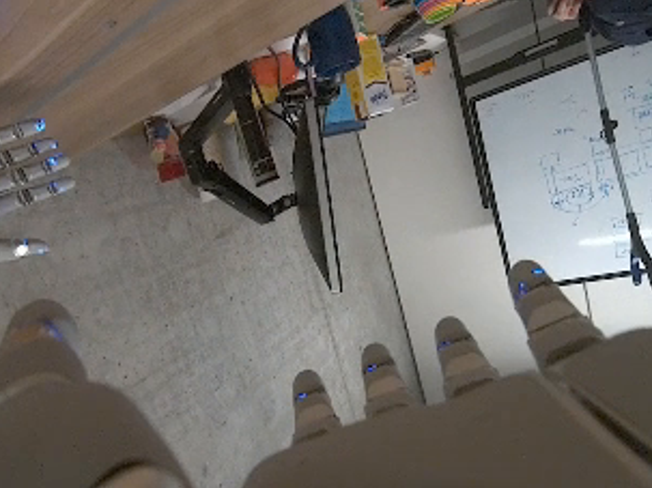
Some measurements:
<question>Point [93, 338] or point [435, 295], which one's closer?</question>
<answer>point [93, 338]</answer>
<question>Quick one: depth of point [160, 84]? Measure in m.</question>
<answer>0.7</answer>
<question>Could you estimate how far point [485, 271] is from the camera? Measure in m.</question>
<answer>2.4</answer>
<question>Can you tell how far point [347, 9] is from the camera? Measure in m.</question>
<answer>0.8</answer>
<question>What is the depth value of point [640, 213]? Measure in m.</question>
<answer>1.9</answer>
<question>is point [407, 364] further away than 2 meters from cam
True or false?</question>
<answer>true</answer>
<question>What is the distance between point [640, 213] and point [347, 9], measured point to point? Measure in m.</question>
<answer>1.5</answer>
